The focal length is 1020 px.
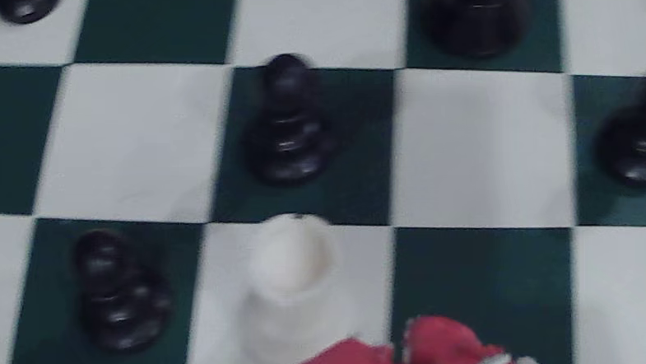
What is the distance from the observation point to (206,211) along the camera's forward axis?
0.207 m

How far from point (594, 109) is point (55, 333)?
0.123m

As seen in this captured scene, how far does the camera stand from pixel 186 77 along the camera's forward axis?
0.221m

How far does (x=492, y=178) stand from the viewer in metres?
0.208

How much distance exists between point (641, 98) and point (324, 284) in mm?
75

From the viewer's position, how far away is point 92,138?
21.5cm

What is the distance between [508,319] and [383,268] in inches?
1.05

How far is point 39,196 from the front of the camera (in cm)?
20.9

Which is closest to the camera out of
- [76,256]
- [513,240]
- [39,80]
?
[76,256]

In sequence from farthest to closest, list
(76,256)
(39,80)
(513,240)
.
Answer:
(39,80), (513,240), (76,256)

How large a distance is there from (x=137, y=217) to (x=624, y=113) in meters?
0.104

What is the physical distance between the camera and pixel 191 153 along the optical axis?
0.213m

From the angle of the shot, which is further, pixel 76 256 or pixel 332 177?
pixel 332 177

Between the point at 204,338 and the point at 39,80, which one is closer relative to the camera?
the point at 204,338

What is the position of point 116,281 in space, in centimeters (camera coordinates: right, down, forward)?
(-3.7, 1.8, 18.0)

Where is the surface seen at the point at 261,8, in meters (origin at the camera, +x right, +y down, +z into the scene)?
(-0.014, -0.039, 0.229)

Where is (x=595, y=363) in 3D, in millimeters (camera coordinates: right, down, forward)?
(53, 36, 190)

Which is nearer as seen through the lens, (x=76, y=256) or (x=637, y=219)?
(x=76, y=256)

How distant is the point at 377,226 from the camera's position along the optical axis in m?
0.204

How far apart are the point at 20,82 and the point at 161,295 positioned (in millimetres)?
65

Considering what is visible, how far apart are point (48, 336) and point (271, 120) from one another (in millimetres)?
62

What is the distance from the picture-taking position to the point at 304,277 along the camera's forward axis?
0.614 ft

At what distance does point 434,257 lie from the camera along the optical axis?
0.660 feet
